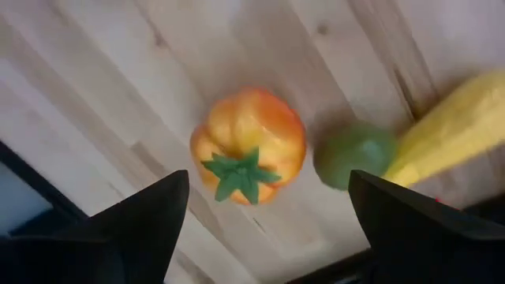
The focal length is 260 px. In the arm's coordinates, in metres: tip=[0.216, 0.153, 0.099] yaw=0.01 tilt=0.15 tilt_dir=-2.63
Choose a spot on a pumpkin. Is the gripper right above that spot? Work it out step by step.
Pumpkin: at (248, 146)
Where the gripper would land: (279, 137)
Error right in the image ≈ -0.018 m
Error up in the image ≈ -0.005 m
Image right, in the arm's axes = (cos(yaw), sin(yaw)) = (cos(0.01), sin(0.01)) = (1.000, 0.010)
Image up, in the arm's axes = (-sin(yaw), cos(yaw)) = (-0.010, 1.000)
Move = error right × image right + error up × image up = -0.018 × (1.000, 0.010) + (-0.005) × (-0.010, 1.000) = (-0.018, -0.005) m
Target = tip + move = (0.216, 0.153) + (-0.018, -0.005) = (0.198, 0.148) m
Length of the move = √((-0.018)² + (-0.005)²) = 0.019 m
Lined up (within 0.02 m)? 0.019 < 0.02, so yes
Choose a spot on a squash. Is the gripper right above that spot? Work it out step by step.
Squash: at (450, 131)
Where the gripper would land: (279, 137)
Error right in the image ≈ 0.112 m
Error up in the image ≈ -0.002 m
Image right, in the arm's axes = (cos(yaw), sin(yaw)) = (cos(0.01), sin(0.01)) = (1.000, 0.010)
Image up, in the arm's axes = (-sin(yaw), cos(yaw)) = (-0.010, 1.000)
Move = error right × image right + error up × image up = 0.112 × (1.000, 0.010) + (-0.002) × (-0.010, 1.000) = (0.112, -0.001) m
Target = tip + move = (0.216, 0.153) + (0.112, -0.001) = (0.328, 0.152) m
Length of the move = √(0.112² + (-0.001)²) = 0.112 m
Lined up (within 0.02 m)? 0.112 ≥ 0.02, so no
